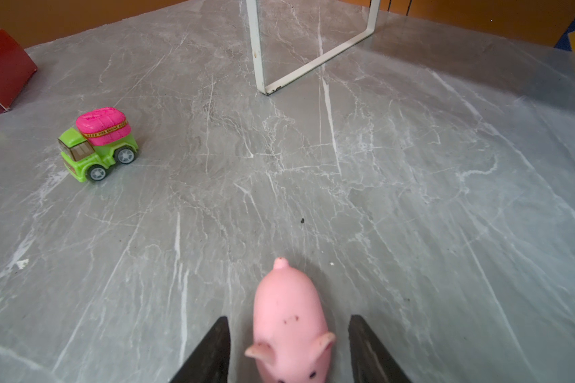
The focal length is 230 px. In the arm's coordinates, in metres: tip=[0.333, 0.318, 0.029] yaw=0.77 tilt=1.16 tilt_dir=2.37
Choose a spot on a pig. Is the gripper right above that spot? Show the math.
Pig: pixel (289, 350)
Spot straight below the gripper: (286, 326)
Offset right in the picture: about 0.001 m
Offset up in the picture: about -0.009 m
Picture right, in the arm's axes = (cos(yaw), sin(yaw)) = (cos(0.77), sin(0.77)) = (0.718, 0.696)
Picture up, in the arm's axes = (-sin(yaw), cos(yaw)) = (-0.696, 0.718)
Move = offset right * picture right + offset up * picture up = 0.001 * (0.718, 0.696) + (-0.009) * (-0.696, 0.718) = (0.007, -0.006) m
Target = tip + move = (0.333, 0.318) + (0.007, -0.006) = (0.340, 0.312) m
Distance to move = sqrt(0.007^2 + (-0.006)^2) = 0.009 m
Lined up (within 0.02 m)? 0.009 < 0.02, so yes
